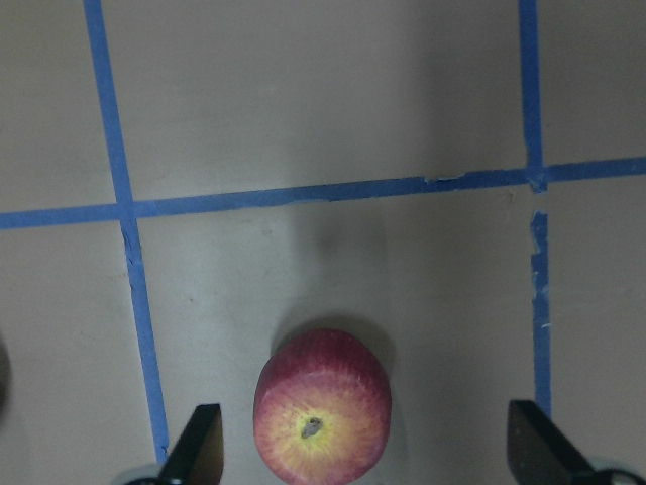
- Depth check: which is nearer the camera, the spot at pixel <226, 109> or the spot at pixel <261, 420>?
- The spot at pixel <261, 420>
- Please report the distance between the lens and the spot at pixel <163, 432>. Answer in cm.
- 29.8 centimetres
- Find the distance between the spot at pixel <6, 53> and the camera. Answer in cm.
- 26.5 centimetres
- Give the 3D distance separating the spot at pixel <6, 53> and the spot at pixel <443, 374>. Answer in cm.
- 31.7 centimetres
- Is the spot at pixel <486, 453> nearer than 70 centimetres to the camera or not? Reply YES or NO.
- YES
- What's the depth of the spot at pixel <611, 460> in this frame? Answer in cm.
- 29.4 centimetres
